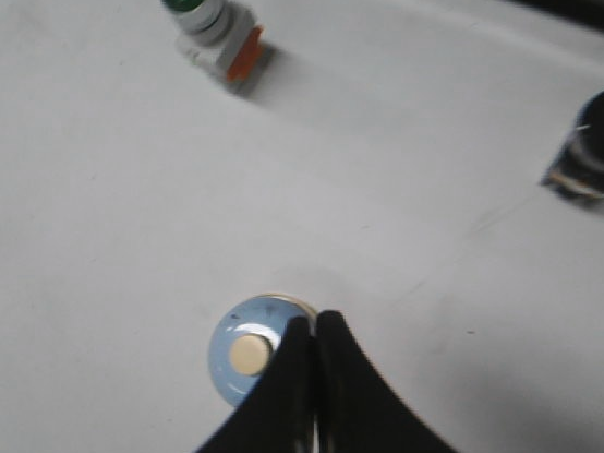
Is pixel (65,199) or pixel (260,333) the nearer one?
Answer:
Pixel (260,333)
I'd like the distance from the camera to pixel (508,224).
Answer:
Approx. 28.5 cm
From where the camera is, is pixel (41,10) the more distant one compared to pixel (499,386)? Return a boolean.
Answer:
True
